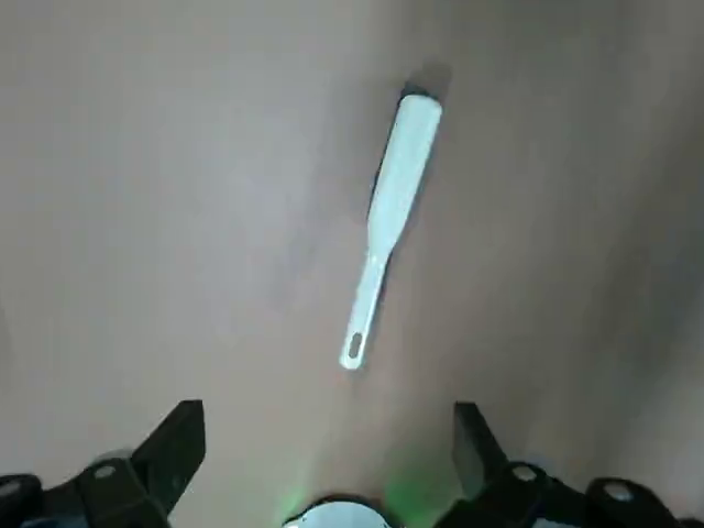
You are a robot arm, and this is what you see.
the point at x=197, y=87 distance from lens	16 inches
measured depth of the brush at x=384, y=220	17 inches
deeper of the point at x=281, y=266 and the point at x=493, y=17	the point at x=281, y=266
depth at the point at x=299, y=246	19 inches
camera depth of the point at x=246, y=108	17 inches
